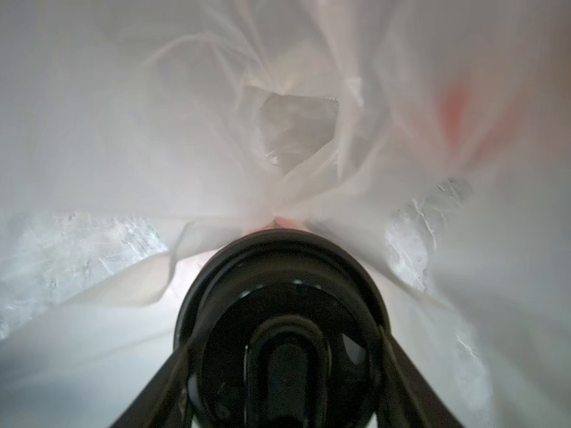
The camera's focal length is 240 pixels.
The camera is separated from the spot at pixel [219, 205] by 257 mm.
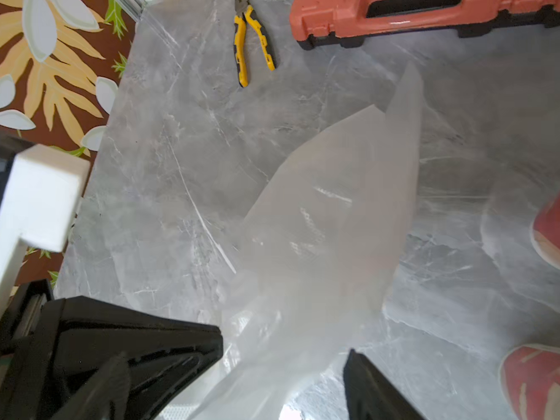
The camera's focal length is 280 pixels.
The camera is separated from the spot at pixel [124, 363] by 90 mm.
